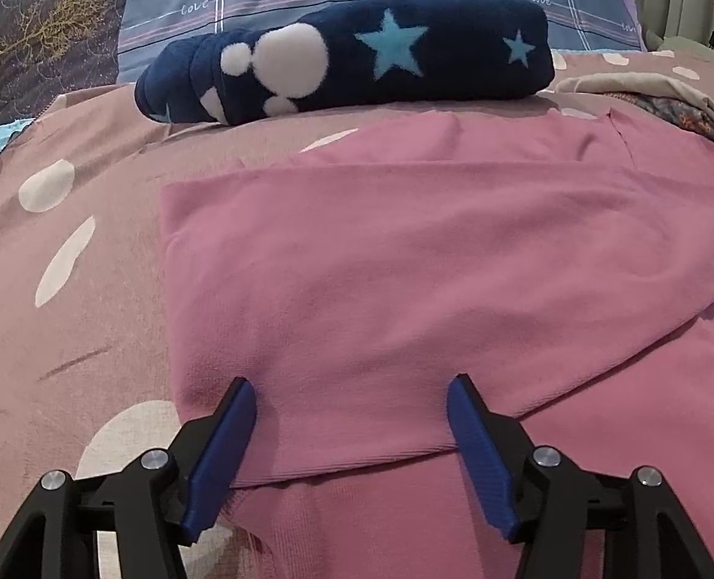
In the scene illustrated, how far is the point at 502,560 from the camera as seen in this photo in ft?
0.239

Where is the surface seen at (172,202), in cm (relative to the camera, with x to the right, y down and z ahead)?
(-8.9, -4.2, 16.4)

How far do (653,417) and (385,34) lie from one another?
0.899 feet

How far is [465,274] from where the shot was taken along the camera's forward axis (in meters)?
0.137

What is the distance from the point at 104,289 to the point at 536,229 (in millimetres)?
207

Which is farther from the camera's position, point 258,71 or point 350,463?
point 258,71

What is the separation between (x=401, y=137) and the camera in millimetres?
207

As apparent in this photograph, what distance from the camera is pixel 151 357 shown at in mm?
129

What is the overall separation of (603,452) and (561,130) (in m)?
0.207

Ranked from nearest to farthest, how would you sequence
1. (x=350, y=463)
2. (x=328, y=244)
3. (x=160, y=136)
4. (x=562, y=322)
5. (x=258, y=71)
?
(x=350, y=463)
(x=562, y=322)
(x=328, y=244)
(x=258, y=71)
(x=160, y=136)

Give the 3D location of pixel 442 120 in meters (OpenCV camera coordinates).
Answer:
(0.054, -0.106, 0.215)

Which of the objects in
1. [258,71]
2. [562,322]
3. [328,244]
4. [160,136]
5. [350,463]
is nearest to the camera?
[350,463]

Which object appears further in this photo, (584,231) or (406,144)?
(406,144)

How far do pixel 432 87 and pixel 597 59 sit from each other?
683 mm

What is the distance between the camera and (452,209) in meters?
0.164

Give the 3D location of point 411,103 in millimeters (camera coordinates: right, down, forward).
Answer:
(41, -140, 256)

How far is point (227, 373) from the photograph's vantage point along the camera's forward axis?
114 millimetres

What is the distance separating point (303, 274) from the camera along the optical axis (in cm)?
13.6

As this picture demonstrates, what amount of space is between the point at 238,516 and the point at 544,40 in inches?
13.08

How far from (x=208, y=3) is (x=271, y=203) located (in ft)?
2.550

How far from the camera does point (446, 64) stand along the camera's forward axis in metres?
0.233

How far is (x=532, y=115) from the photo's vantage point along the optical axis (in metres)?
0.233

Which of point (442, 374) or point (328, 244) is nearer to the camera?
point (442, 374)
